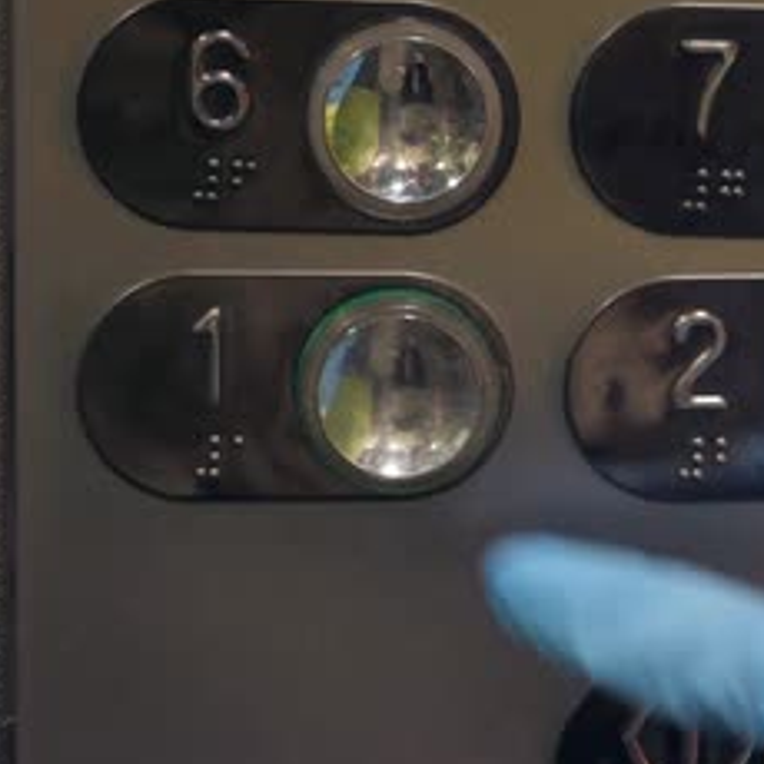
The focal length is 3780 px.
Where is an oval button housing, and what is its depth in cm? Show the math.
Pixel: (297, 114)
Edges: (81, 107), (516, 121)
Size in pixels = √((516 − 81)² + (121 − 107)²) = 435 px
Real size ≈ 6.3 cm
Depth = focal length × real size ÷ size in pixels = 3780 × 6.3 ÷ 435 = 54.7 cm
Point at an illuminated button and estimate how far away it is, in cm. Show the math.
Pixel: (403, 390)
Edges: (310, 340), (493, 440)
Size in pixels = √((493 − 310)² + (440 − 340)²) = 209 px
Real size ≈ 3.0 cm
Depth = focal length × real size ÷ size in pixels = 3780 × 3.0 ÷ 209 = 54.3 cm
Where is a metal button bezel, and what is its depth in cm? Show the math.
Pixel: (436, 320)
Edges: (300, 353), (506, 406)
Size in pixels = √((506 − 300)² + (406 − 353)²) = 213 px
Real size ≈ 3.1 cm
Depth = focal length × real size ÷ size in pixels = 3780 × 3.1 ÷ 213 = 55.0 cm
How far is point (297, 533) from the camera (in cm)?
55.0
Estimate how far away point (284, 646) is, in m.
0.550
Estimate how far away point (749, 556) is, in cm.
55.9
